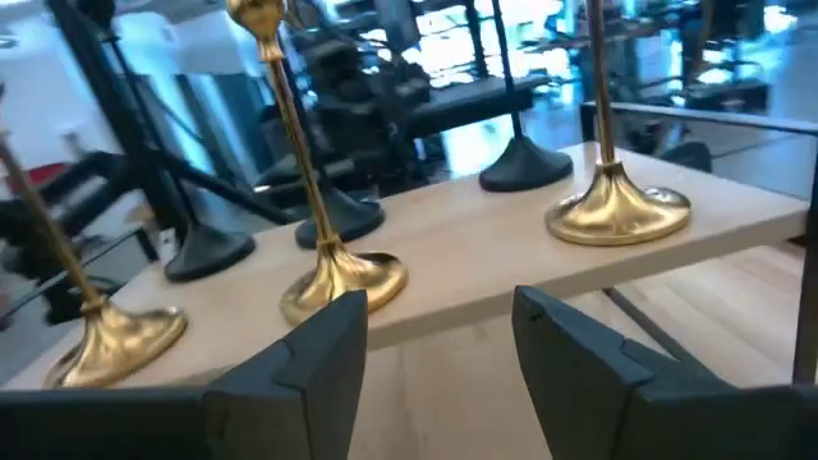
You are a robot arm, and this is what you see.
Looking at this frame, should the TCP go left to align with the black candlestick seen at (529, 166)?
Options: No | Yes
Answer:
No
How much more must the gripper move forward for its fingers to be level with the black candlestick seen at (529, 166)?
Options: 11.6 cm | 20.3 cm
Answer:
20.3 cm
